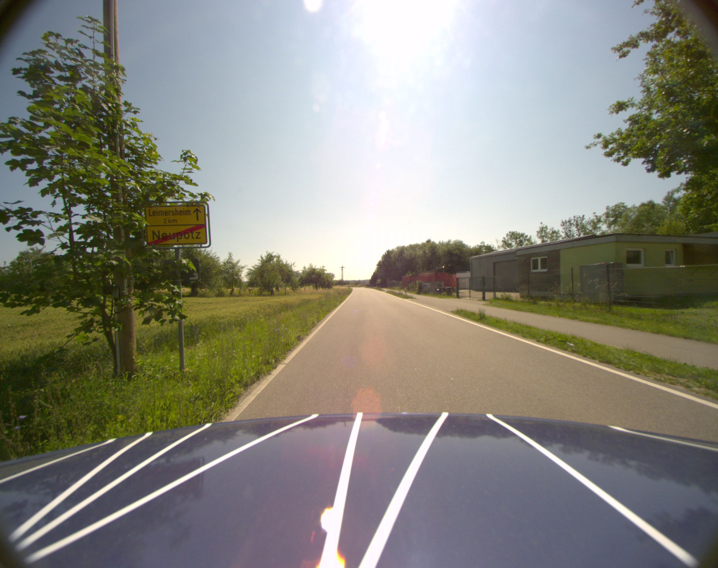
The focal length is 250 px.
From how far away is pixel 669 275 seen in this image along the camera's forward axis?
49.9ft

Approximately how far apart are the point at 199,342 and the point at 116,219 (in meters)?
4.59

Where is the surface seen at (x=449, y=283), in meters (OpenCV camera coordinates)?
(13.70, -0.60, 38.96)

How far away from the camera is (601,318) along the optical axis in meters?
9.41

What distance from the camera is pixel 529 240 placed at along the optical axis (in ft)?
206

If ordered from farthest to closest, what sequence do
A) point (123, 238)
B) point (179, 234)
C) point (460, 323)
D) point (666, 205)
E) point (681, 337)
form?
point (666, 205), point (460, 323), point (681, 337), point (179, 234), point (123, 238)

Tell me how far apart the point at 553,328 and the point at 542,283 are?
503 inches

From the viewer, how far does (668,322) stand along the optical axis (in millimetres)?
8015

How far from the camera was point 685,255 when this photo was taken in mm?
15265

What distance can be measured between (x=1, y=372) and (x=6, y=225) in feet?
9.12

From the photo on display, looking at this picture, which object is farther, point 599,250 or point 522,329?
point 599,250

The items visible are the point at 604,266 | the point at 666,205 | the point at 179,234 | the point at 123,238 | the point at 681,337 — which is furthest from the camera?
the point at 666,205

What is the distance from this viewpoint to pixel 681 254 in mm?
15376

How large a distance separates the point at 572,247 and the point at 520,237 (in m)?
62.8

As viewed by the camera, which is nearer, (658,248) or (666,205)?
(658,248)

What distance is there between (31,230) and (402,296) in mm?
26677

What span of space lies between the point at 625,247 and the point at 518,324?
11201mm

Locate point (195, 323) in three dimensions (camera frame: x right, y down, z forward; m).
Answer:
(-5.01, 1.10, 7.65)

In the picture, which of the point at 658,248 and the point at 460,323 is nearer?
the point at 460,323

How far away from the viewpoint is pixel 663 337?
6.60 m

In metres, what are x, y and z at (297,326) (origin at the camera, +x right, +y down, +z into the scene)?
(-2.25, 1.43, 9.00)

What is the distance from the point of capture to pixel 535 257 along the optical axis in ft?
63.4

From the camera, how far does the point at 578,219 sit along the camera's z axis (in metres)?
56.6
